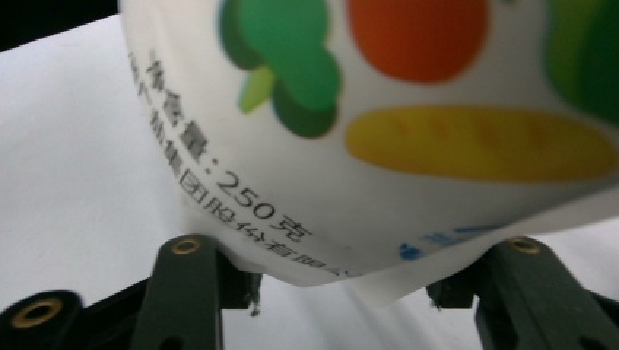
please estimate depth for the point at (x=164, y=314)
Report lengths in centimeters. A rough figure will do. 5 cm.
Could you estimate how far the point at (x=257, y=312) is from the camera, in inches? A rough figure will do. 5 in.
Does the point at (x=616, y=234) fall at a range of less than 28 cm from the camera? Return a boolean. True
